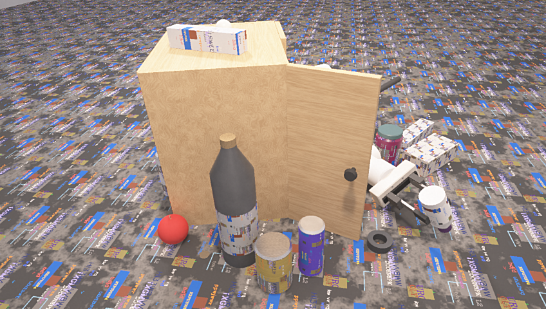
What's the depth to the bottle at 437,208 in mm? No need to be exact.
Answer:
729
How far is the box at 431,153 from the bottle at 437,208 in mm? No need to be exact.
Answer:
347
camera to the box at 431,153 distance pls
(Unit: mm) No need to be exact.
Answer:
1032
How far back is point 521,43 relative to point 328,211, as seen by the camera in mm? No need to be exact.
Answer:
1248
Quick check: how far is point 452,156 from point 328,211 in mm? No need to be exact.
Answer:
517
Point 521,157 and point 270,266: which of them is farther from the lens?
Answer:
point 521,157
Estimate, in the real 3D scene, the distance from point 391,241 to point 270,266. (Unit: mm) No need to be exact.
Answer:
306
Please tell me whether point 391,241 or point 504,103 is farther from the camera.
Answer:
point 504,103
